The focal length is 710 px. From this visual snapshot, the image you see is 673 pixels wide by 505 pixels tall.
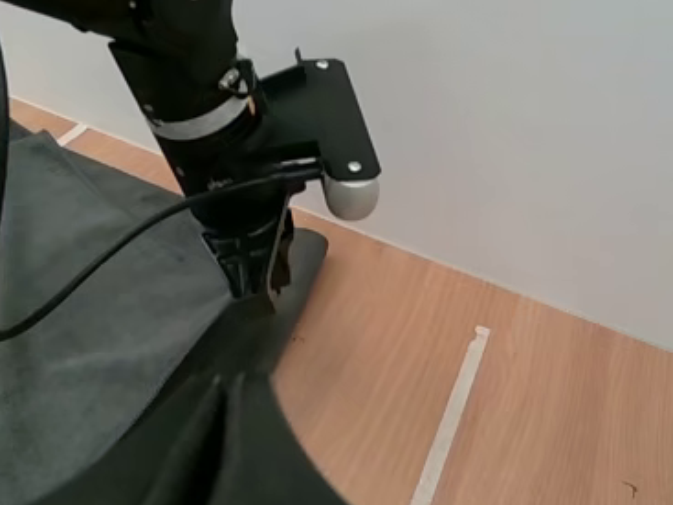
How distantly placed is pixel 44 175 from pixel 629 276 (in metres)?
0.521

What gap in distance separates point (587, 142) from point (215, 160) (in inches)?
11.62

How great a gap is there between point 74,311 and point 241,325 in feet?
0.415

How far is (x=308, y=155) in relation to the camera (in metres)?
0.383

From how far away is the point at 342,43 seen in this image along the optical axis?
557mm

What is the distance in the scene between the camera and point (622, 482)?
0.501 m

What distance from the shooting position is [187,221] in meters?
0.633

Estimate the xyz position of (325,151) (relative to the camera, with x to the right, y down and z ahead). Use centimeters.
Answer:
(-0.6, -5.4, 37.5)

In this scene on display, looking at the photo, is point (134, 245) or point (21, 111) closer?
point (134, 245)

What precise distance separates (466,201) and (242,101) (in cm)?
28.4

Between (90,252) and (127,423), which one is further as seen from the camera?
(90,252)

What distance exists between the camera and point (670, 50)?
1.535 feet

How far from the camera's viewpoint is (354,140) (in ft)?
1.253

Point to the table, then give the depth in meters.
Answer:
(543, 445), 0.515 meters

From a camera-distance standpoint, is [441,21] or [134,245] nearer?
[441,21]

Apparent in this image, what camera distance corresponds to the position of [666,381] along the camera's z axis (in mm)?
580

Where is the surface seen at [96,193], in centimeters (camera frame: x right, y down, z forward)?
(-22.1, -5.5, 64.4)

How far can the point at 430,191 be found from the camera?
609mm
